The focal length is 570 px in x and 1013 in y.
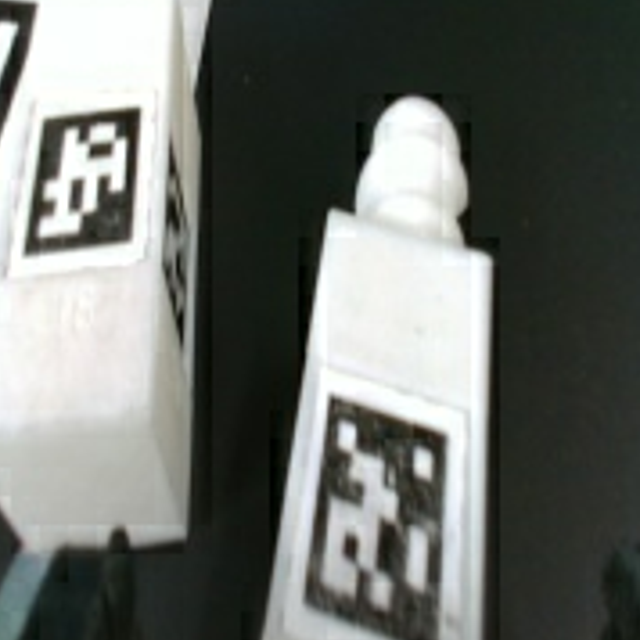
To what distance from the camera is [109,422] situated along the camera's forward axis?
9.2cm

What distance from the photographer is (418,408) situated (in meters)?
0.09

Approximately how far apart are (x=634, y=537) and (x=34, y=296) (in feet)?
0.39

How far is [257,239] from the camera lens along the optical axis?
0.463 ft

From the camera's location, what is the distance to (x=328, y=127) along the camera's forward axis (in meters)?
0.15

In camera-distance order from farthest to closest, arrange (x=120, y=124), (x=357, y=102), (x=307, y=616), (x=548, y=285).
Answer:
(x=357, y=102), (x=548, y=285), (x=120, y=124), (x=307, y=616)

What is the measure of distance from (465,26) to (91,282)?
0.375ft

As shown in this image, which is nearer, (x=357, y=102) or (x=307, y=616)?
(x=307, y=616)

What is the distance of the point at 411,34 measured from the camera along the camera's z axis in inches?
6.48

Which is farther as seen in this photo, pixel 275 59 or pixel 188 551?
pixel 275 59

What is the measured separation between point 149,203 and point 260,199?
0.04 m

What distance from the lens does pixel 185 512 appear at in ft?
0.38

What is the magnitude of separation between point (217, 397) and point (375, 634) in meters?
0.06

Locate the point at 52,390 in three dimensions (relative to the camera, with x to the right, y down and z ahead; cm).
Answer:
(-4.3, 0.6, 9.4)

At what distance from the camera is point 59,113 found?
11.4 centimetres

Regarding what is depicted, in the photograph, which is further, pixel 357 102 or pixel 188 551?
pixel 357 102

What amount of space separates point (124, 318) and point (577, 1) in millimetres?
142

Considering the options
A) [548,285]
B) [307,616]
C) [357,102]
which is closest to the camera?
[307,616]

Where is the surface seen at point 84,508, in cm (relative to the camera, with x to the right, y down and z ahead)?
(-4.2, 1.9, 10.4)

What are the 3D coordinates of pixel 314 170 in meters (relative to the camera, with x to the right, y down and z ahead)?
(-0.001, -0.022, 0.148)

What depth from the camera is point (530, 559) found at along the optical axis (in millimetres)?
114

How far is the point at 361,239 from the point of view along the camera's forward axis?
10.2 cm

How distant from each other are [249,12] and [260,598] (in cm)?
9.9
